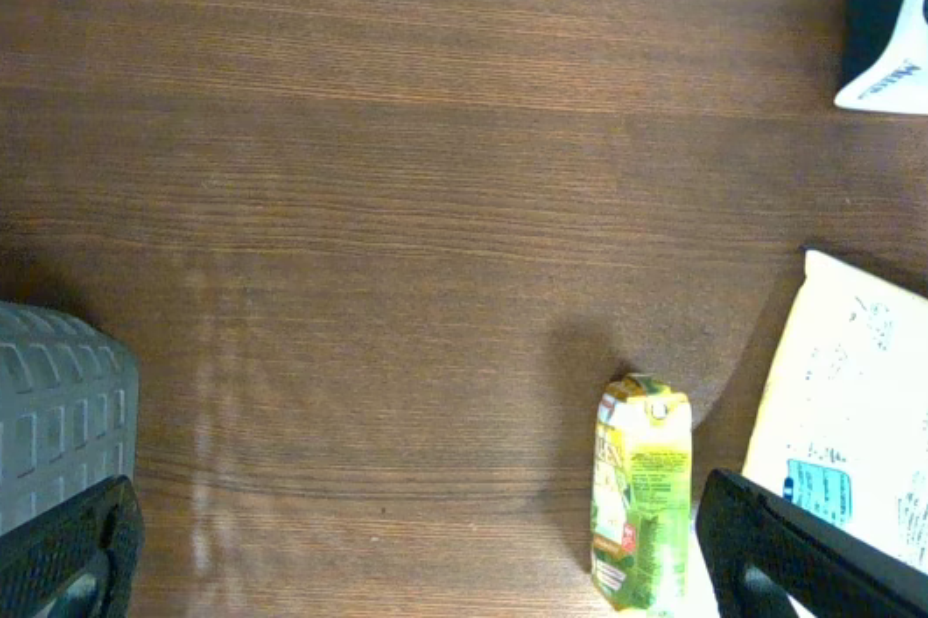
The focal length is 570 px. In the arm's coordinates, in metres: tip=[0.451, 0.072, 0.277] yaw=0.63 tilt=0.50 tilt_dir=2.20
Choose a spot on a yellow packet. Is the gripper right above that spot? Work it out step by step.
Yellow packet: pixel (641, 463)
Going straight down, the gripper lands at: (421, 373)
Error right in the image ≈ 0.126 m
Error up in the image ≈ -0.046 m
Image right, in the arm's axes = (cos(yaw), sin(yaw)) = (cos(0.63), sin(0.63)) = (0.808, 0.589)
Image up, in the arm's axes = (-sin(yaw), cos(yaw)) = (-0.589, 0.808)
Move = error right * image right + error up * image up = 0.126 * (0.808, 0.589) + (-0.046) * (-0.589, 0.808) = (0.129, 0.037) m
New position = tip + move = (0.451, 0.072) + (0.129, 0.037) = (0.580, 0.109) m
Length of the move = sqrt(0.129^2 + 0.037^2) = 0.134 m
Lined up (within 0.02 m)? 0.134 >= 0.02, so no
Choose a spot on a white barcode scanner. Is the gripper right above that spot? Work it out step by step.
White barcode scanner: pixel (914, 39)
Going straight down, the gripper lands at: (421, 373)
Error right in the image ≈ 0.284 m
Error up in the image ≈ 0.200 m
Image right, in the arm's axes = (cos(yaw), sin(yaw)) = (cos(0.63), sin(0.63)) = (0.808, 0.589)
Image up, in the arm's axes = (-sin(yaw), cos(yaw)) = (-0.589, 0.808)
Move = error right * image right + error up * image up = 0.284 * (0.808, 0.589) + 0.200 * (-0.589, 0.808) = (0.112, 0.329) m
New position = tip + move = (0.451, 0.072) + (0.112, 0.329) = (0.563, 0.401) m
Length of the move = sqrt(0.112^2 + 0.329^2) = 0.348 m
Lined up (within 0.02 m)? 0.348 >= 0.02, so no
